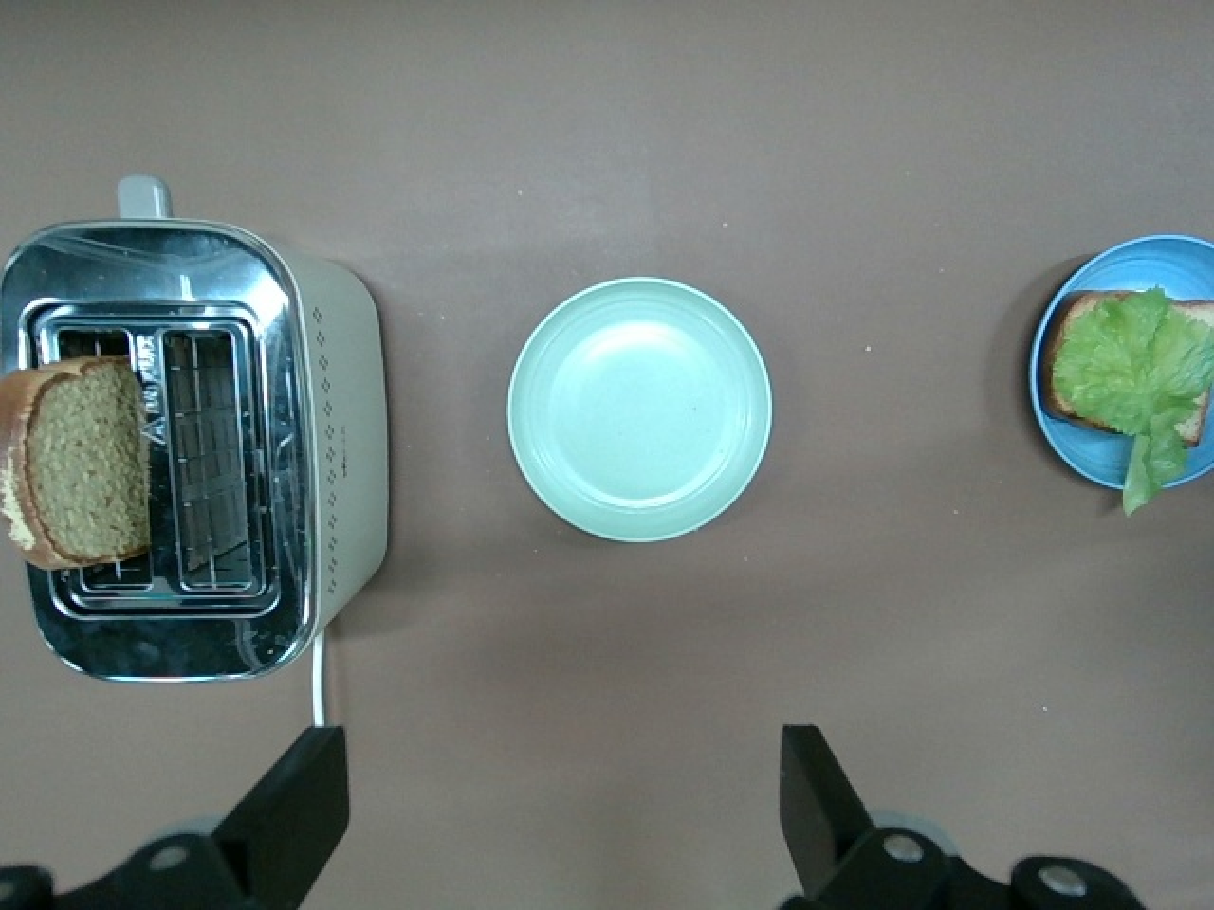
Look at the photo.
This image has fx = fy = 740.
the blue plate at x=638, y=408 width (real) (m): 0.20
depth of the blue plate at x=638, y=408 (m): 0.57
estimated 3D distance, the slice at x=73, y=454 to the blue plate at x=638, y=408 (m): 0.36
